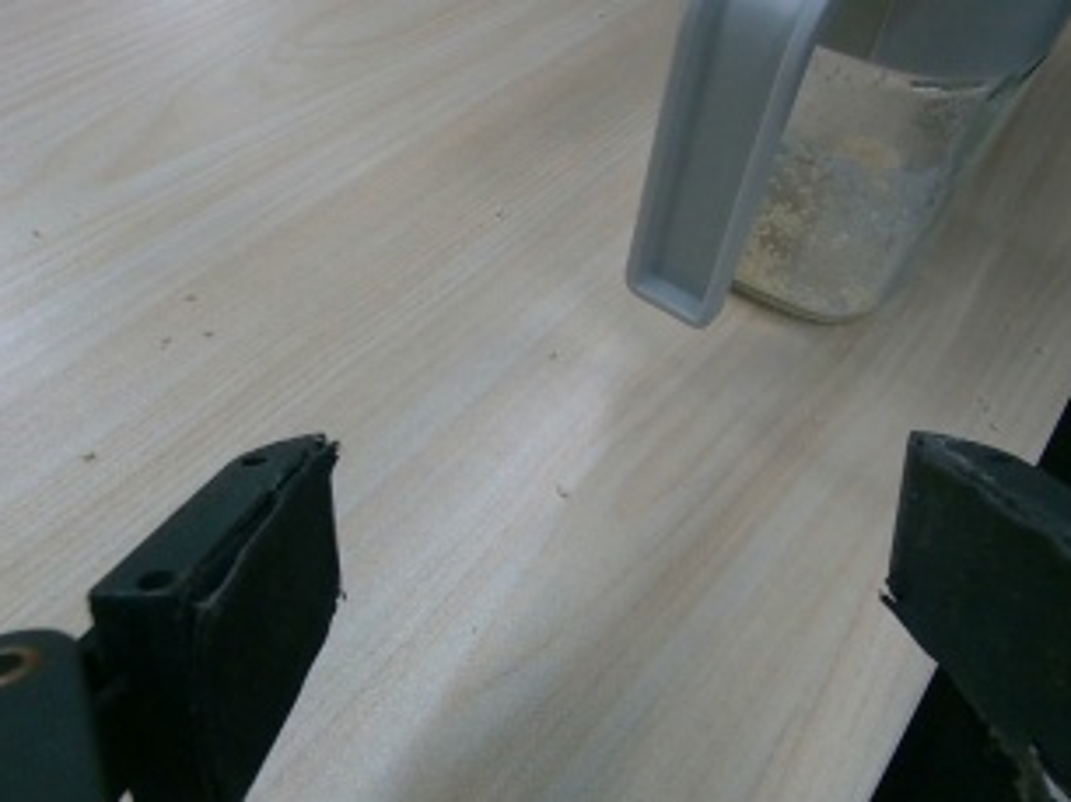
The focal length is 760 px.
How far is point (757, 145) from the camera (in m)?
0.134
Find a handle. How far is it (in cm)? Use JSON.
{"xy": [743, 47], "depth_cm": 12.6}
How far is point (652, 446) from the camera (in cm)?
17.4
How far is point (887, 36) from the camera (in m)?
0.138
